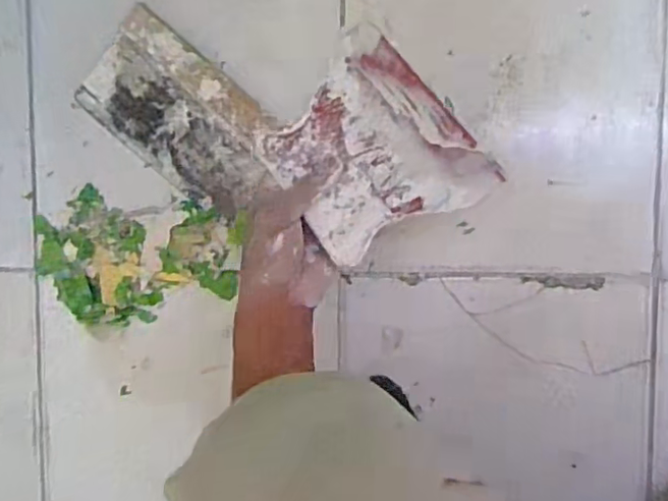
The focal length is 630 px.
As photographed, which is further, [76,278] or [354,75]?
[76,278]

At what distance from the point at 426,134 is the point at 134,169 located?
29.4 centimetres

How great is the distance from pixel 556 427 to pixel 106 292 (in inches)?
17.67

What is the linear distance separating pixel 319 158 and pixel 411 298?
0.191m

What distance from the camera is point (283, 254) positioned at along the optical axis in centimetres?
45.0

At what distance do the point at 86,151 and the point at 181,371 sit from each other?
234 mm

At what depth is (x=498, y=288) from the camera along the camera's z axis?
59.9cm

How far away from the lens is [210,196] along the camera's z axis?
1.966 ft

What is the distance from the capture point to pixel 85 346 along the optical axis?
2.005 ft

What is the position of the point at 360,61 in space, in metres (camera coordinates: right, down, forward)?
(0.021, -0.145, 0.481)

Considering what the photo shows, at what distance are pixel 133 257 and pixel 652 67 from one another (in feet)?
1.684

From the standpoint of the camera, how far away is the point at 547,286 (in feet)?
1.961

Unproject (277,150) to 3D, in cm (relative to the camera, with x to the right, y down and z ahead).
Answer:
(-4.4, -7.9, 49.1)

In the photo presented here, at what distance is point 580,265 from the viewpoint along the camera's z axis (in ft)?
1.949

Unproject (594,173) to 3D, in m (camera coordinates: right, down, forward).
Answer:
(0.243, -0.072, 0.586)

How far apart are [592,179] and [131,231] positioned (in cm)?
43.7

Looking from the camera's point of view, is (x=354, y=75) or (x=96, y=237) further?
(x=96, y=237)

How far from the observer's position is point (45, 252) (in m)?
0.606

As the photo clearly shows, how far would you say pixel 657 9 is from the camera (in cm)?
57.4

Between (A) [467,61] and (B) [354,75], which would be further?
(A) [467,61]

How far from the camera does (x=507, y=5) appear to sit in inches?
22.84
